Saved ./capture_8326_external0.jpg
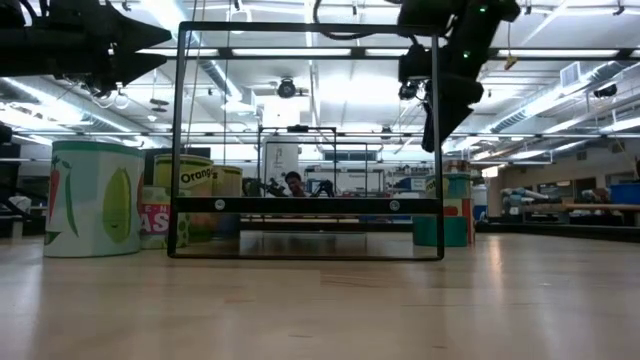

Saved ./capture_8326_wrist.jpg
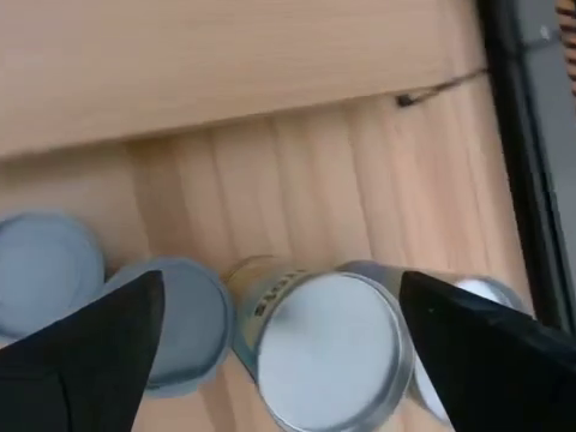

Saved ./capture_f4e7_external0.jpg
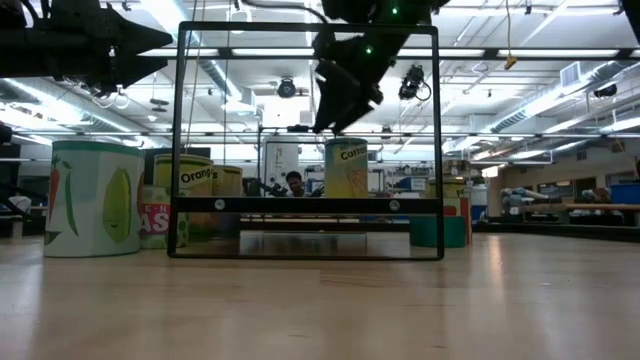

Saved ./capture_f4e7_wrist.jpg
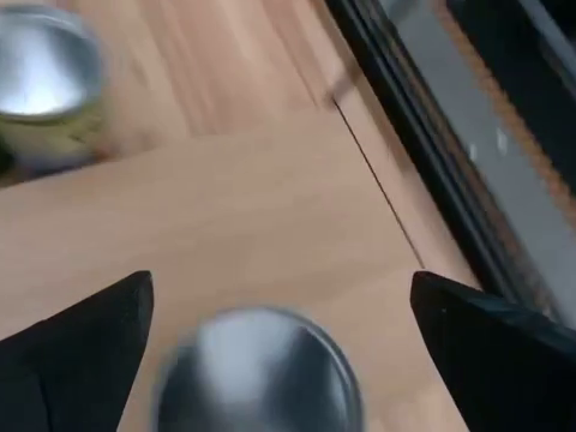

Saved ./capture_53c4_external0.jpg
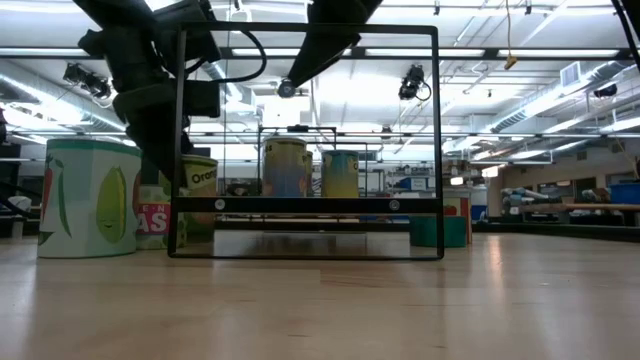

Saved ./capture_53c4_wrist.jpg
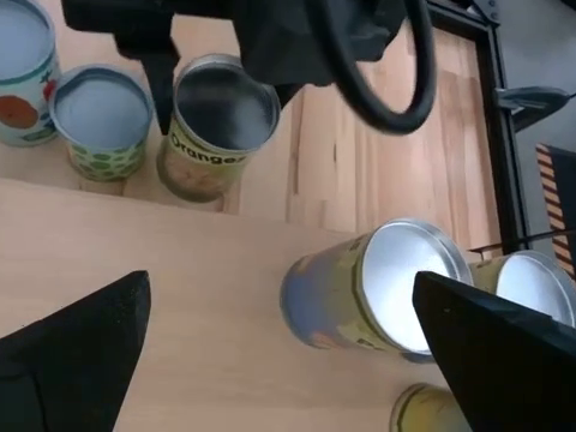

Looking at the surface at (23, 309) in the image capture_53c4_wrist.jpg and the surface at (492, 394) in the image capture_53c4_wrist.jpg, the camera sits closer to the surface at (492, 394) in the image capture_53c4_wrist.jpg.
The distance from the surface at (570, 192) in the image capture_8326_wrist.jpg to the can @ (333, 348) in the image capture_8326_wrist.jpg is 26 cm.
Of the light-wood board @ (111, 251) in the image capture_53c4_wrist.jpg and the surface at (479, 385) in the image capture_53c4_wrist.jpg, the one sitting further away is the light-wood board @ (111, 251) in the image capture_53c4_wrist.jpg.
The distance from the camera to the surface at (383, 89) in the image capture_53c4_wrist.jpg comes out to 43 cm.
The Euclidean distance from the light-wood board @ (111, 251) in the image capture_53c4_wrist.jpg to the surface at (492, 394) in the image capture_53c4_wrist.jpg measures 22 cm.
